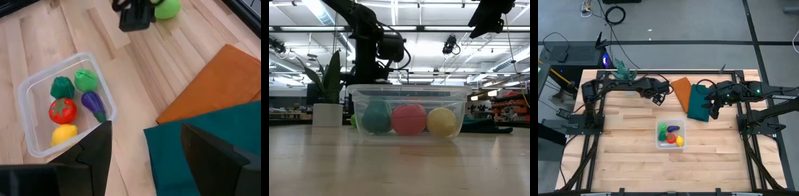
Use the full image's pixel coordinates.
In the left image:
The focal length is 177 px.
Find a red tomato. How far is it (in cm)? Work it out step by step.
Location: (62, 110)
Opposite edges: (49, 111), (76, 111)
Size in the image = 76 - 49 = 27 px
Actual size: about 5.3 cm
Depth = focal length * actual size / size in the image = 177 * 5.3 / 27 = 34.7 cm
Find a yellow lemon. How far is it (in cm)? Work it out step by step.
Location: (66, 134)
Opposite edges: (51, 138), (76, 126)
Size in the image = sqrt((76 - 51)^2 + (138 - 126)^2) = 28 px
Actual size: about 5.0 cm
Depth = focal length * actual size / size in the image = 177 * 5.0 / 28 = 31.6 cm
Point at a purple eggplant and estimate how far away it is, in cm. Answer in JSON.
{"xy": [93, 104], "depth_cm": 35.2}
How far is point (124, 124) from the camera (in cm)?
36.2
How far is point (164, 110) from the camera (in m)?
0.348
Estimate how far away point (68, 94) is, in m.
0.369
